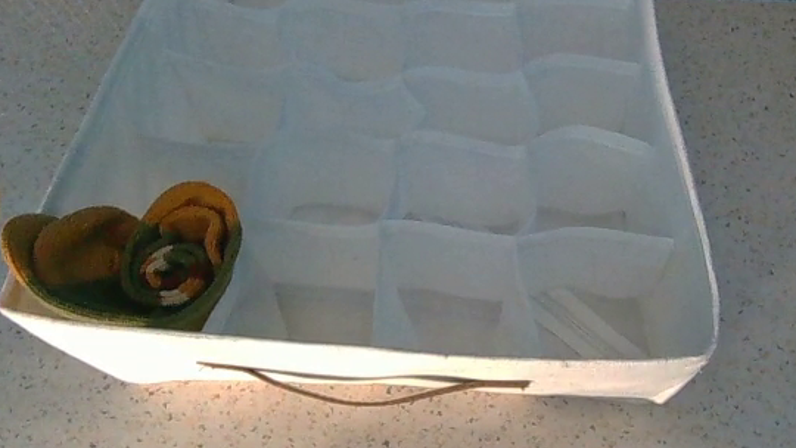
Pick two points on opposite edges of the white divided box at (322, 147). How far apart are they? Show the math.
Physical span ≈ 31.8 cm
Edge pixels: (76, 138), (685, 161)
Span in pixels = √((685 - 76)² + (161 - 138)²) = 609 px
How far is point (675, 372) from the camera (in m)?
0.245
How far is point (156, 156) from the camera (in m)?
0.338
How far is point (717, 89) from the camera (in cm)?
46.5
